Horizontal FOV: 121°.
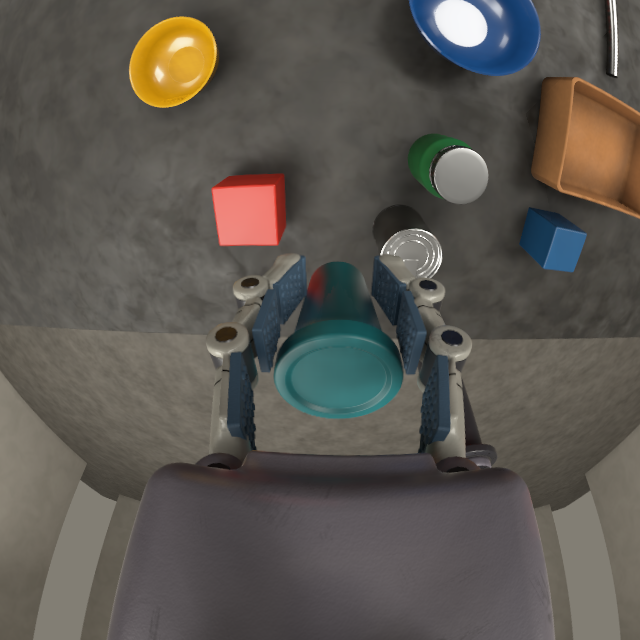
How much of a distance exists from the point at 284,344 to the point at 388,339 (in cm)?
3.9

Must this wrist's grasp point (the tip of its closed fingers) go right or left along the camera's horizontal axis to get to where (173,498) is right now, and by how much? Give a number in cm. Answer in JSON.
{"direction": "left", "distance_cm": 3.4}

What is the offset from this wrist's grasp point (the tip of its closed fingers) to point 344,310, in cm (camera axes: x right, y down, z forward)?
(0.1, 1.0, -1.7)

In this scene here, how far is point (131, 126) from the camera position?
240mm

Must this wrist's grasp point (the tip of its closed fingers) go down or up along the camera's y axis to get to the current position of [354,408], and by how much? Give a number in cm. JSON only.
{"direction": "down", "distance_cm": 5.4}

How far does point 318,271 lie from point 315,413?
7.5 centimetres

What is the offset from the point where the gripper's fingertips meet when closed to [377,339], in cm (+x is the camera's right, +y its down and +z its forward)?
(1.2, 2.1, -3.3)

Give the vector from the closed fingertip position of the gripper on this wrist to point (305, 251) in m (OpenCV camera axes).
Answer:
(-0.025, -0.063, 0.196)

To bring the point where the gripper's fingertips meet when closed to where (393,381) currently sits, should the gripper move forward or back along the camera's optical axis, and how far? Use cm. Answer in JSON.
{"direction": "back", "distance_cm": 2.2}

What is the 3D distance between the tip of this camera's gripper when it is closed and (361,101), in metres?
0.212

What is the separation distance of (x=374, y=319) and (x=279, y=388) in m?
0.049

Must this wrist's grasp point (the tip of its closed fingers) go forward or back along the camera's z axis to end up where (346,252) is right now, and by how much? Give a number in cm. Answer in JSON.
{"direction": "forward", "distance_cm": 19.5}

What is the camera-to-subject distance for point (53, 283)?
377 mm

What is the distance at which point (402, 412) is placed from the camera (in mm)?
1958

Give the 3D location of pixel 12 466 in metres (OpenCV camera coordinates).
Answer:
(-4.075, 1.942, 2.188)

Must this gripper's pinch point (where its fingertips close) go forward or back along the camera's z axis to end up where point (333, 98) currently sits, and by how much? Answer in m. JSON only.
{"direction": "forward", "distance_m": 0.091}

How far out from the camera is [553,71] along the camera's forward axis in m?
0.172

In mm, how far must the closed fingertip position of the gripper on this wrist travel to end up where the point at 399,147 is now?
205

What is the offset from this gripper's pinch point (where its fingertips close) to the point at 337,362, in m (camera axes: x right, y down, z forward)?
(-0.002, 0.030, -0.025)

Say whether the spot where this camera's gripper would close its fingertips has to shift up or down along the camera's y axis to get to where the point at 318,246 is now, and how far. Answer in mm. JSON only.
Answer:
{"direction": "up", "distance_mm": 67}
